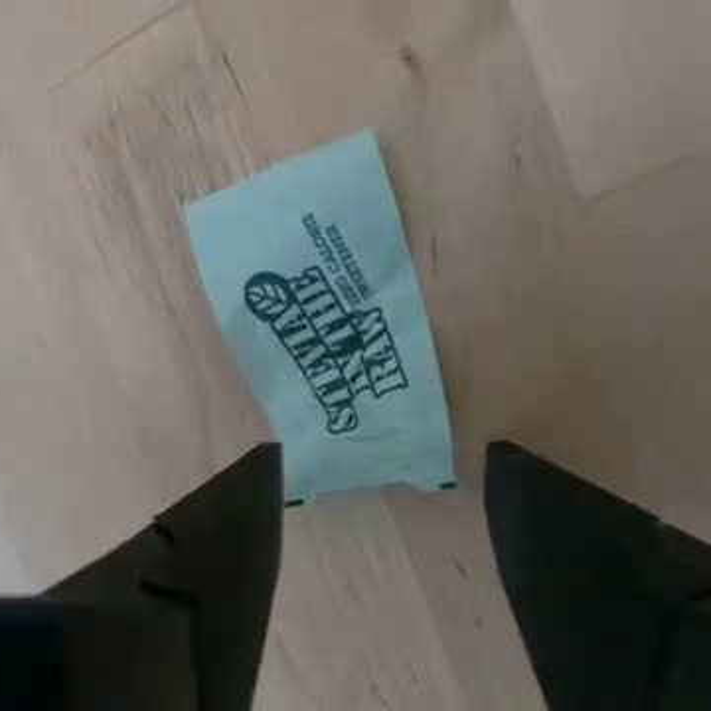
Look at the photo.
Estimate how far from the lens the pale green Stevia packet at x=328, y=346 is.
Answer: 91 mm.
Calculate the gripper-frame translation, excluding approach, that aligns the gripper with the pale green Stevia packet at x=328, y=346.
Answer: Left: 9 mm, then up: 25 mm.
